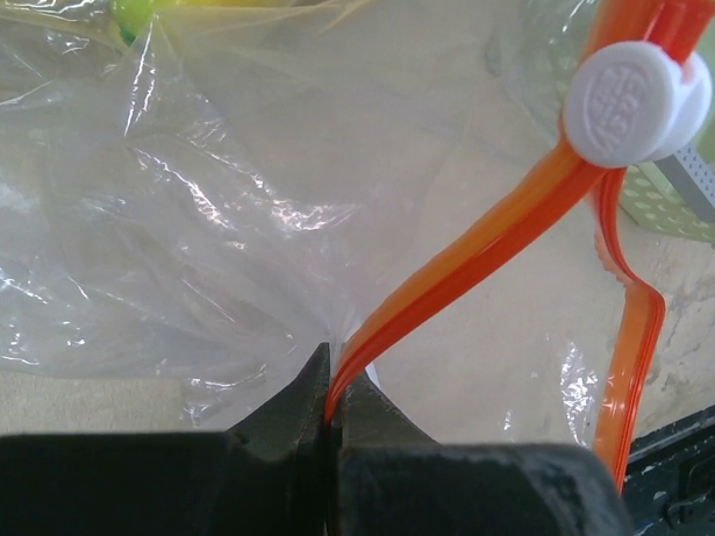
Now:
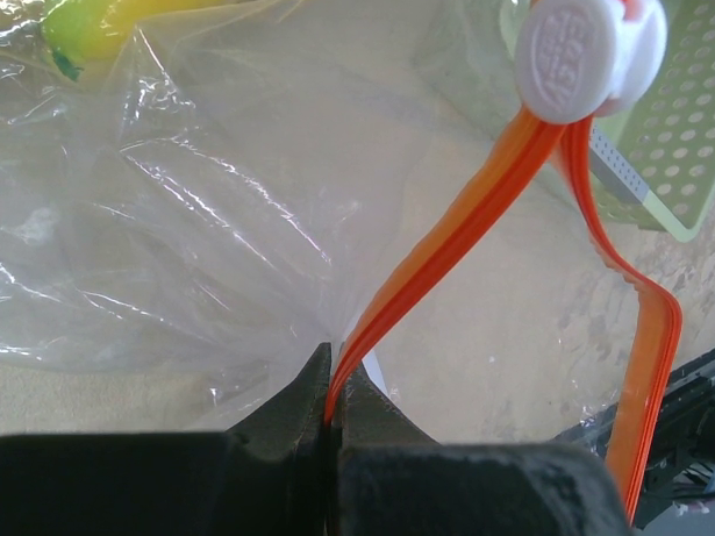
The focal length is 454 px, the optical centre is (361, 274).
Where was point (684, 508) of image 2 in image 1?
out of view
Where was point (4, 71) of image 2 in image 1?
[68, 45]
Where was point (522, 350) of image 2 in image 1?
[566, 367]
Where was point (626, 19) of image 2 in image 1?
moved
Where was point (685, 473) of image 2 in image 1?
out of view
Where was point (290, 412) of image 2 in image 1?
on the gripper
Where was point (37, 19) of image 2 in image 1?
out of view
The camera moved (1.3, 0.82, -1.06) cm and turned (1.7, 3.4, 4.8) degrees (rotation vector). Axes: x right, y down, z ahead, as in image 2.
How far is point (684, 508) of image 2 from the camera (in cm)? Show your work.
Match in image 1: out of view, so can't triangulate
Depth: about 51.1 cm
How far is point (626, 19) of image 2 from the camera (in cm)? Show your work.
Match in image 1: it moved, so can't triangulate
Depth: about 5.6 cm
